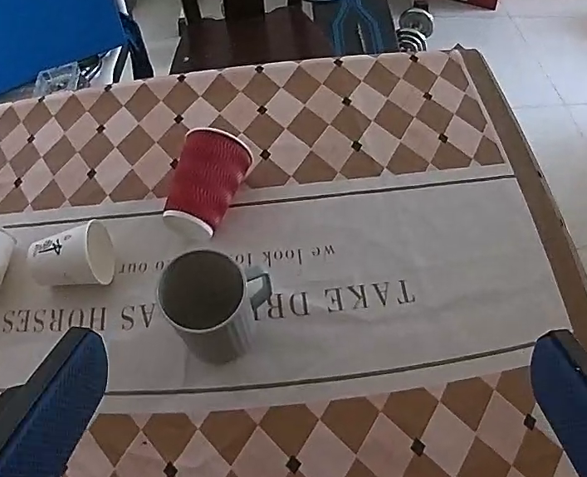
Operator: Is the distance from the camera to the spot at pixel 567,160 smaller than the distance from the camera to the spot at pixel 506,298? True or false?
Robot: False
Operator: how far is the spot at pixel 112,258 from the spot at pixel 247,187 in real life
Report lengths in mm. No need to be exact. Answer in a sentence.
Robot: I'd say 193mm.
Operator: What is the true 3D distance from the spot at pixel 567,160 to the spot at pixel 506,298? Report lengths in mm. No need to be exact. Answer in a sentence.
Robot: I'd say 1270mm.
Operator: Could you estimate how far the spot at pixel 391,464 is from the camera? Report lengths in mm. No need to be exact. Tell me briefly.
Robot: About 466mm.
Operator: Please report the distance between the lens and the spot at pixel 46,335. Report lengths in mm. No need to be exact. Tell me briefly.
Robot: Depth: 551mm.
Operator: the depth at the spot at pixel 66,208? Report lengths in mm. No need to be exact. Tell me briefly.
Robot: 644mm.
